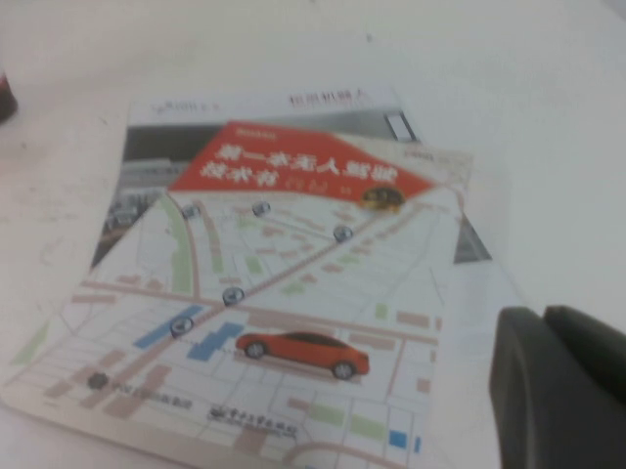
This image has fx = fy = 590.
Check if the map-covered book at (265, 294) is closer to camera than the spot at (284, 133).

Yes.

